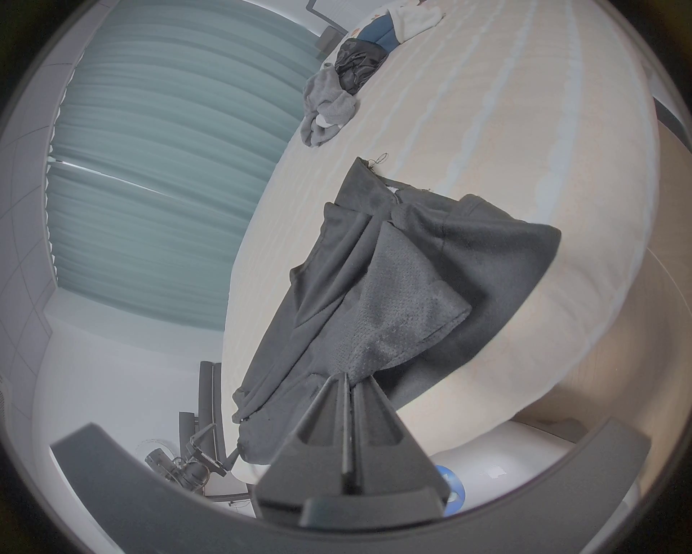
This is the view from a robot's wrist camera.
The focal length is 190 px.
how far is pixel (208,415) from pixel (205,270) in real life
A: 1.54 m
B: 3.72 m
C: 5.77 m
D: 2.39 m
A: 1.54 m
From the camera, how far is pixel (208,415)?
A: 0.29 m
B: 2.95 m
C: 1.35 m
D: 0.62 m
C: 1.35 m
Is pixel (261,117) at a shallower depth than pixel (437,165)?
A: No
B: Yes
A: No
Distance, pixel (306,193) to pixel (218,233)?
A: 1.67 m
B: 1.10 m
A: 1.67 m
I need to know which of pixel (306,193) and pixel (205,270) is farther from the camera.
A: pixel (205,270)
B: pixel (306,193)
A: pixel (205,270)
